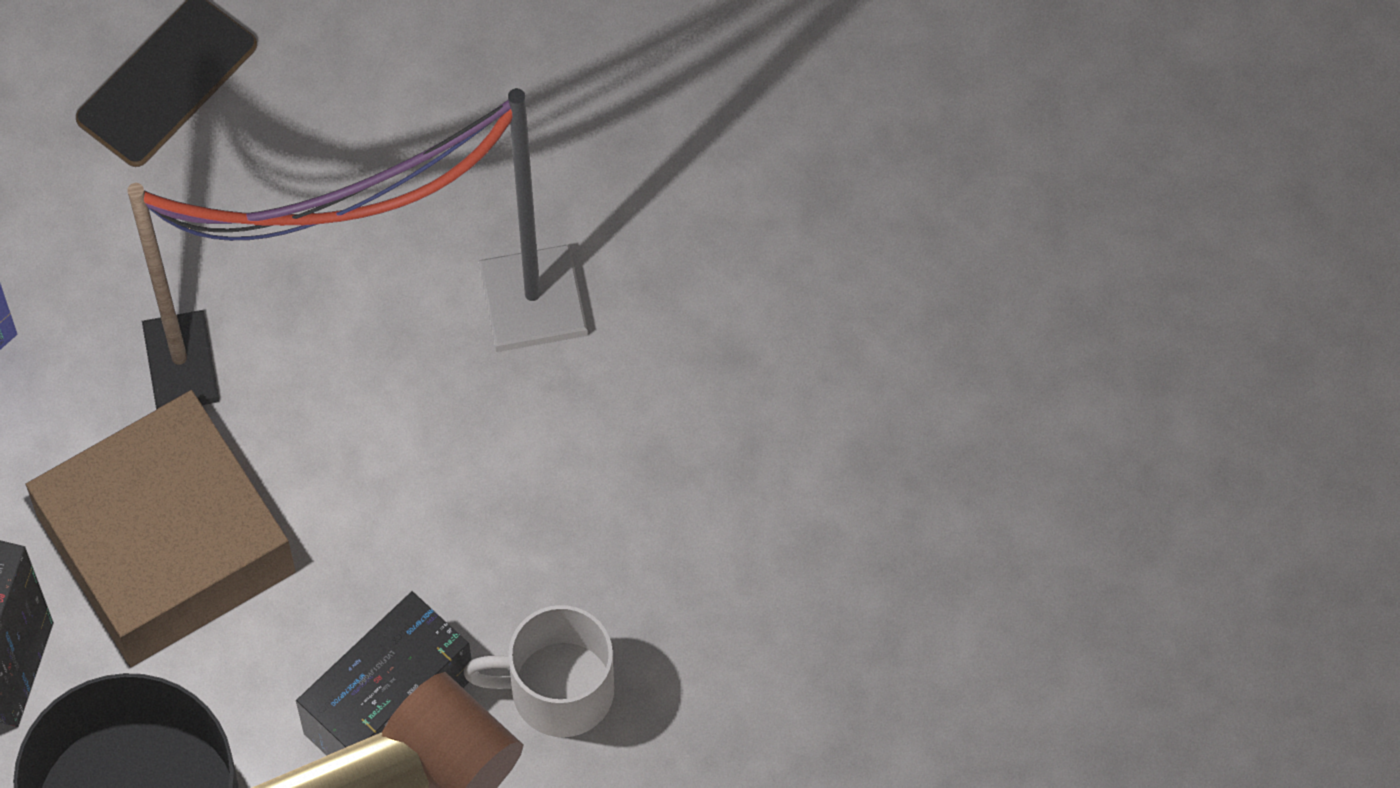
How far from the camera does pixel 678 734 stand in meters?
3.537

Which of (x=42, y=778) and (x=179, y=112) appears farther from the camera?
(x=179, y=112)

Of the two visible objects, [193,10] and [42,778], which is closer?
[42,778]

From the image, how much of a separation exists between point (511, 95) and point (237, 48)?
49.8cm

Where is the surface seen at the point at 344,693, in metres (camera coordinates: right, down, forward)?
(-0.278, 0.234, 3.465)

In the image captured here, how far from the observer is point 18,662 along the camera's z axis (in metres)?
3.488

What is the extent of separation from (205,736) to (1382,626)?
94.7cm

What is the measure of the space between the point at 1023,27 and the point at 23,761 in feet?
3.480

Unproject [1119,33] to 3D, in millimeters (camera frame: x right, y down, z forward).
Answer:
(358, -308, 3792)

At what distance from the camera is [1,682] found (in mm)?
3449

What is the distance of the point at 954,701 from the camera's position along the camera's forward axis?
3549 mm

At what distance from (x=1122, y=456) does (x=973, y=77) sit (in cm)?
36.8

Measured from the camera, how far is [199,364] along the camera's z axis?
3.651 meters

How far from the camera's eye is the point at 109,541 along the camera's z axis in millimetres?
3527

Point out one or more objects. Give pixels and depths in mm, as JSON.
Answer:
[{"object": "mug", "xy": [555, 671], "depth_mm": 3555}]

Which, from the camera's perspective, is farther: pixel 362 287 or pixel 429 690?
pixel 362 287

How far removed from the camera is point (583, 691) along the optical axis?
139.68 inches

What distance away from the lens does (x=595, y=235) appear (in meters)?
3.715
